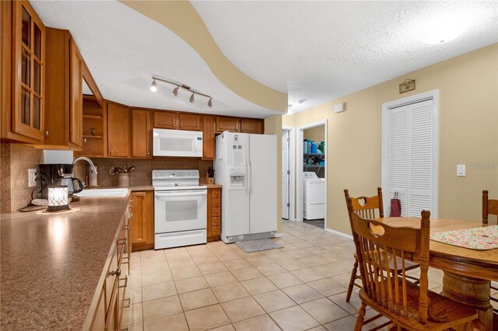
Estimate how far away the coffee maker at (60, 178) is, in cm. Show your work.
Edge pixels: (38, 183), (82, 183)
Physical span: about 35.0 cm
Span in pixels = 82 - 38 = 44 px
Focal length: about 240 px
Distance = focal length * physical span / span in pixels = 240 * 35.0 / 44 = 190.9 cm
